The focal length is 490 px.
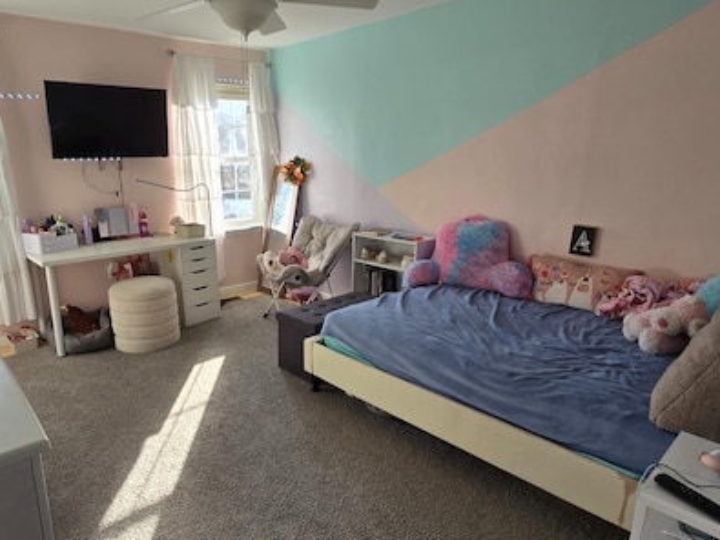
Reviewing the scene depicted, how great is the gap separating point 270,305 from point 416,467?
2.46m

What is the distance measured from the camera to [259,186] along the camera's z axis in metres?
4.73

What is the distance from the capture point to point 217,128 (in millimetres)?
4342

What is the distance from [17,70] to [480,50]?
3.17 meters

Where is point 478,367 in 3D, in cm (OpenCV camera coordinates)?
(49, 42, 220)

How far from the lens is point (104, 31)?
3483 millimetres

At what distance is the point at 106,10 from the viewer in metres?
3.08

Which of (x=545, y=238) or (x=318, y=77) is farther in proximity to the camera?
(x=318, y=77)

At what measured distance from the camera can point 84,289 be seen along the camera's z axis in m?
3.69

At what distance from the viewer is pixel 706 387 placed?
1.66 m

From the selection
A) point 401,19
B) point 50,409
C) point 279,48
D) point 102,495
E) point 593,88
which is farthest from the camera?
point 279,48

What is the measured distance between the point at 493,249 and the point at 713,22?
1522mm

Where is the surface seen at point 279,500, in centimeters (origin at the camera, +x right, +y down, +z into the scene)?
(-33, 94, 196)

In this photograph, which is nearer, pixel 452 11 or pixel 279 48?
pixel 452 11

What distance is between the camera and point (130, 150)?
11.9 ft

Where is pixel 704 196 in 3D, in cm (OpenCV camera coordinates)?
(169, -37, 275)

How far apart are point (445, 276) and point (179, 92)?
2640mm

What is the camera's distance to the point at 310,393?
2.84 metres

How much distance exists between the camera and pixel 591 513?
75.0 inches

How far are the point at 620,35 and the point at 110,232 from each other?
359 cm

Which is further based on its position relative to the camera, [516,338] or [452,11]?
[452,11]

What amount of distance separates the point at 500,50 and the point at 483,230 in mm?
1142

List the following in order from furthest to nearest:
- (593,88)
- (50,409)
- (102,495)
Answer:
(593,88) > (50,409) > (102,495)
